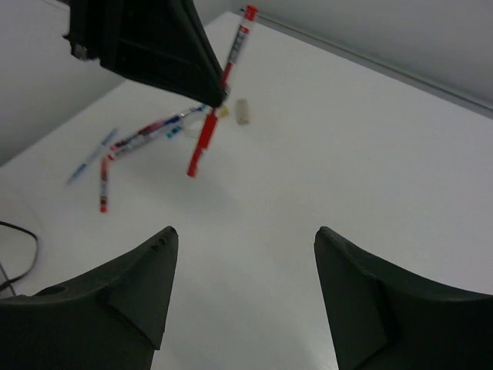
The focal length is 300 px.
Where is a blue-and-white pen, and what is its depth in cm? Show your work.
Pixel: (96, 153)
Opposite edges: (67, 184), (117, 130)
Size in pixels = sqrt((117 - 67)^2 + (184 - 130)^2) = 74 px
Actual size: about 13.6 cm
Depth = focal length * actual size / size in pixels = 300 * 13.6 / 74 = 55.1 cm
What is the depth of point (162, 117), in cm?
59.0
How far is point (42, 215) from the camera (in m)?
0.505
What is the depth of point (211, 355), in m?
0.358
